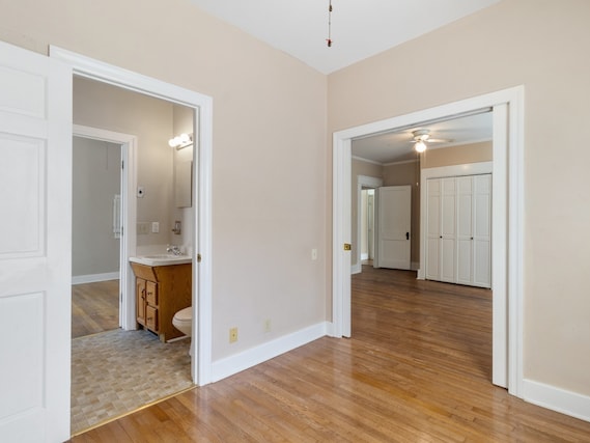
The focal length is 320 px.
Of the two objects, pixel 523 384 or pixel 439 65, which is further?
pixel 439 65

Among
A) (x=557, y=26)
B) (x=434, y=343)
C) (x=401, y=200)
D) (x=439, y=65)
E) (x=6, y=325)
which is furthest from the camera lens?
(x=401, y=200)

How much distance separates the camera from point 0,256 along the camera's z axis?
1.53 m

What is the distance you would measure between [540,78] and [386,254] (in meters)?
6.07

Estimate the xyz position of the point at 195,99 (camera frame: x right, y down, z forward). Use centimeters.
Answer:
(-71, -87, 229)

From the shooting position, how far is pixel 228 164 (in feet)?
8.14

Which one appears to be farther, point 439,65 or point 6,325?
point 439,65

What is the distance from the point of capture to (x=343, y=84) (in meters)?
3.17

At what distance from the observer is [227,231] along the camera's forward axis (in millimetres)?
2477

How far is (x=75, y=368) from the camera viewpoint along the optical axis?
265cm

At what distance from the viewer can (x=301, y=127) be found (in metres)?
3.08

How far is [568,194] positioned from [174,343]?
344cm

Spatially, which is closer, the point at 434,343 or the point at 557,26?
the point at 557,26

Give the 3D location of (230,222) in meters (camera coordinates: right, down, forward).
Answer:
(-0.50, 0.01, 2.50)

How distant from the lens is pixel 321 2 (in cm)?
220

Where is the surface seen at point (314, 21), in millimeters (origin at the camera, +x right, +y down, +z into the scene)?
(153, -1525, 2414)

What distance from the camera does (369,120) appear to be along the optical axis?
294cm

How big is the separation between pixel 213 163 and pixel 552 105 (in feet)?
7.57

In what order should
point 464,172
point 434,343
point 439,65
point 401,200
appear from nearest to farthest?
point 439,65, point 434,343, point 464,172, point 401,200

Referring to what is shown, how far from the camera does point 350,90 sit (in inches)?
123

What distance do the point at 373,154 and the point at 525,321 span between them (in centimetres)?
526

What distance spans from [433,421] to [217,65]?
9.24 feet

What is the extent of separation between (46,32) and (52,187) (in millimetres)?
807
